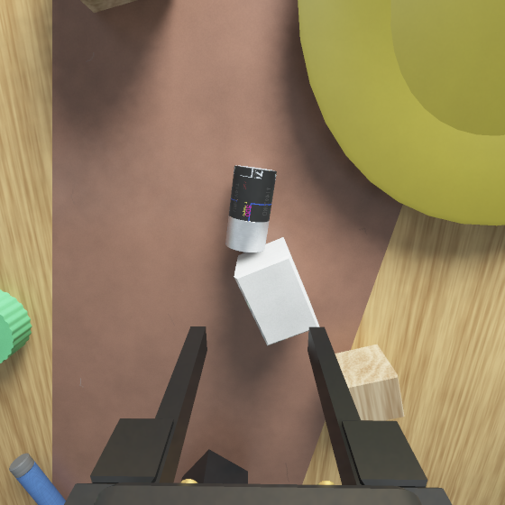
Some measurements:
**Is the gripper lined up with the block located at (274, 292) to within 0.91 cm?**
No.

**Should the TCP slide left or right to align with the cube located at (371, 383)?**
Right.

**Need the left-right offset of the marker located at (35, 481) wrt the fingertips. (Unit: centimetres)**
19.6 cm left.

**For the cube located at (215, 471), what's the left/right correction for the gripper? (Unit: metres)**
0.034 m left.

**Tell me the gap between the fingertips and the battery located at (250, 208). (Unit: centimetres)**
~7.3 cm.

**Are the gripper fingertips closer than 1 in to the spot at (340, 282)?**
No.

